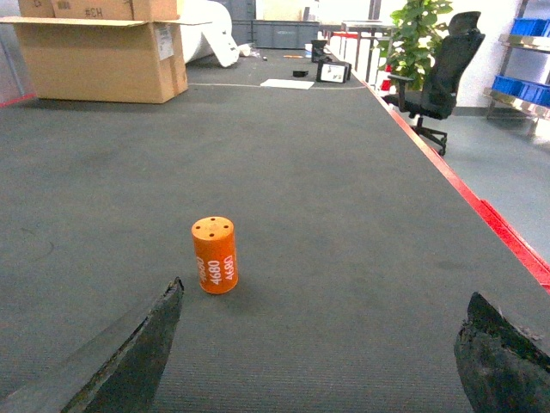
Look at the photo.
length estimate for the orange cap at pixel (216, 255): 9.0 centimeters
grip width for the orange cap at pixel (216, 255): 4.4 centimeters
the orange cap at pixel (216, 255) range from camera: 37.2 centimeters
